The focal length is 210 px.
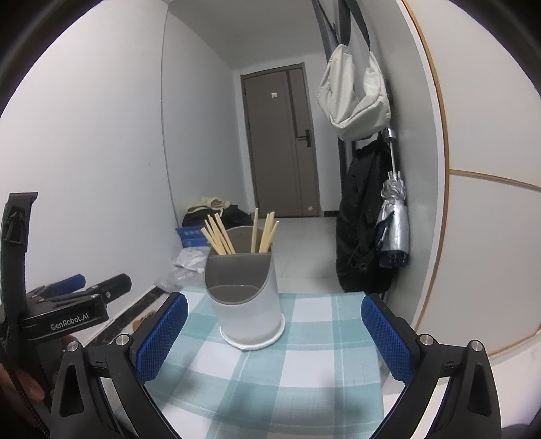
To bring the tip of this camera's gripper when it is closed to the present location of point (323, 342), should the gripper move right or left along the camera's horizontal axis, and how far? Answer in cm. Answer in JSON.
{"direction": "right", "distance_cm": 7.7}

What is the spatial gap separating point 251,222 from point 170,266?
0.672 metres

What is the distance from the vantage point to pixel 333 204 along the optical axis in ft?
8.284

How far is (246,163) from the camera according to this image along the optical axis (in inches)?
101.76

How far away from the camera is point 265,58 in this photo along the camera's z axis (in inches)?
80.00

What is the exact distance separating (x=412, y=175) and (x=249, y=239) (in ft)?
1.243

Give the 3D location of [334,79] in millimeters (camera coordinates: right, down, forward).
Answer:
(160, -420, 437)

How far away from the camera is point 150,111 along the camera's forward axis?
1.044 metres

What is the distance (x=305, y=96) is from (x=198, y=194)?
1.742 meters

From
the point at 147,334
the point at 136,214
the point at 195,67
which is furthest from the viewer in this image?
the point at 195,67

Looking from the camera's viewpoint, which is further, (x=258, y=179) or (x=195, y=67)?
(x=258, y=179)

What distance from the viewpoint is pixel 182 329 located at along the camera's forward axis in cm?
35.2

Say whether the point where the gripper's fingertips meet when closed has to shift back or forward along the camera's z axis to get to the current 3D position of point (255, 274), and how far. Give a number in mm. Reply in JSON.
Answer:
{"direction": "forward", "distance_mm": 191}

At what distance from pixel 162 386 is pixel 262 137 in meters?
2.686

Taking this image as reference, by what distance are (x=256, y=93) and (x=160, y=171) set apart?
1.822 m

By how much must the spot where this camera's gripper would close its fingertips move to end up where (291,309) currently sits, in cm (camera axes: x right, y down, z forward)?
(3.0, 11.5, 27.1)

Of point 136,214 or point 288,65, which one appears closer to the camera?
point 136,214

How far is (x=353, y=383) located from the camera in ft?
0.699

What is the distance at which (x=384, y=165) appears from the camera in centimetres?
45.6

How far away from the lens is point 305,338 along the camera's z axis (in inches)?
12.47

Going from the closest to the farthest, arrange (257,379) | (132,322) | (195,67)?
(257,379), (132,322), (195,67)

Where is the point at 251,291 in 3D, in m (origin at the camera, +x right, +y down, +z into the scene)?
(-0.034, 0.081, 0.283)

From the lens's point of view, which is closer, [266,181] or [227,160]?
[227,160]

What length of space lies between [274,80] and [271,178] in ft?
4.400

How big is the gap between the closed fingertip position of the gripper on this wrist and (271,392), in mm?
199

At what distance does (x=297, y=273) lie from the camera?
1.360 meters

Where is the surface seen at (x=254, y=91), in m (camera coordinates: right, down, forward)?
(-0.280, -1.873, 2.255)
